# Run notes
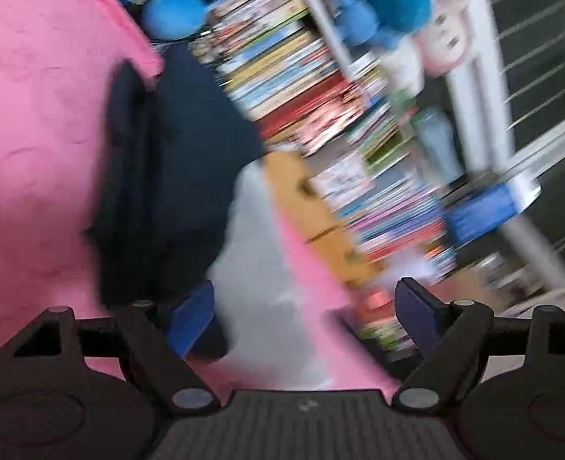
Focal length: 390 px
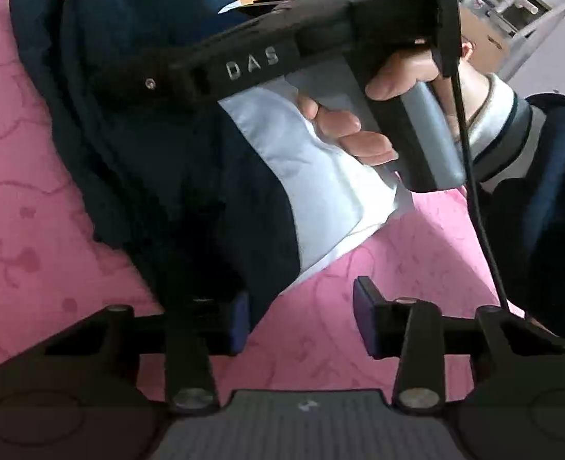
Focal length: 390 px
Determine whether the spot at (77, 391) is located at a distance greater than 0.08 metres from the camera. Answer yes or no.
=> no
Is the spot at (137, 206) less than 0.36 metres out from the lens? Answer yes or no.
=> yes
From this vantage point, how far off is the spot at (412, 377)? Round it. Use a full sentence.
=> By my estimate, the spot at (412, 377) is 0.07 metres from the camera.
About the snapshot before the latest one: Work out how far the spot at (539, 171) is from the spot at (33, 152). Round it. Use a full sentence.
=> The spot at (539, 171) and the spot at (33, 152) are 1.34 metres apart.
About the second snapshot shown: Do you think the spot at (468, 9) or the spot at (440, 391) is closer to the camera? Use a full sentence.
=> Of the spot at (468, 9) and the spot at (440, 391), the shallower in depth is the spot at (440, 391).
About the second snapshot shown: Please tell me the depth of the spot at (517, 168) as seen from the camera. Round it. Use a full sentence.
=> Looking through the camera, the spot at (517, 168) is about 0.21 metres away.
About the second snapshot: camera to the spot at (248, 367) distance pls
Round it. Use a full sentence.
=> In camera coordinates, the spot at (248, 367) has a depth of 0.15 metres.
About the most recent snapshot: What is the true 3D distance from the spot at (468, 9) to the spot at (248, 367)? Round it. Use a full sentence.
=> The estimated distance from the spot at (248, 367) to the spot at (468, 9) is 1.01 metres.
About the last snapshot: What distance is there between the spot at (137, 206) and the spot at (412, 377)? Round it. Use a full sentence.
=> Measured point to point, the spot at (137, 206) and the spot at (412, 377) are 0.13 metres apart.
